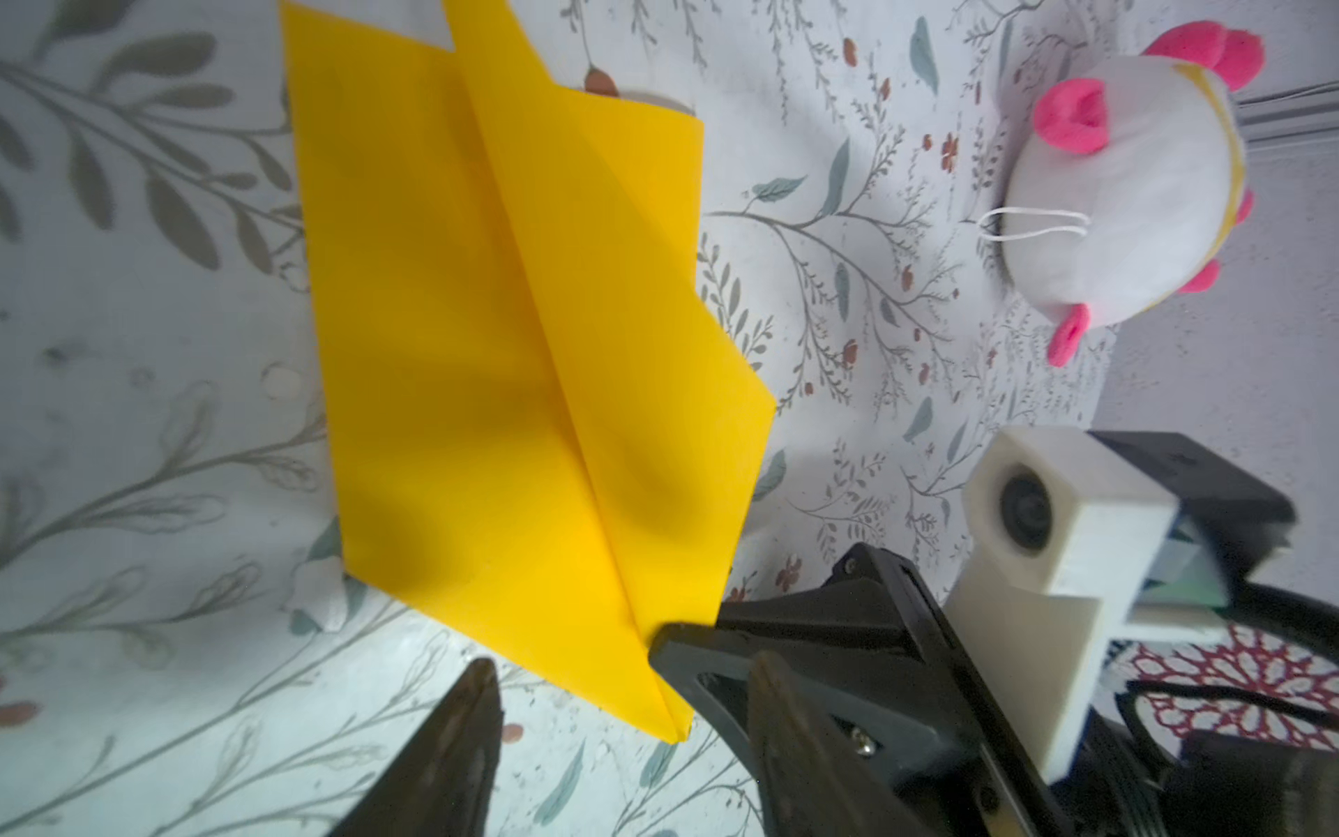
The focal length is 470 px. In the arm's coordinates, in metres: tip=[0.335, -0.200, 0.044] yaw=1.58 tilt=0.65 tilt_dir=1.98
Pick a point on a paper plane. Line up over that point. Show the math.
Paper plane: pixel (508, 363)
Spot straight below the gripper: (540, 589)
Offset right in the picture ≈ -0.004 m
Offset up in the picture ≈ 0.057 m
Picture right, in the arm's axes = (cos(yaw), sin(yaw)) = (cos(1.58), sin(1.58)) = (-0.009, 1.000)
Picture up, in the arm's axes = (-sin(yaw), cos(yaw)) = (-1.000, -0.009)
Move = offset right × picture right + offset up × picture up = -0.004 × (-0.009, 1.000) + 0.057 × (-1.000, -0.009) = (-0.057, -0.005) m
Target = tip + move = (0.335, -0.200) + (-0.057, -0.005) = (0.278, -0.205) m
Distance to move = √((-0.057)² + (-0.005)²) = 0.057 m
Lined up already (within 0.02 m)? 0.057 ≥ 0.02, so no
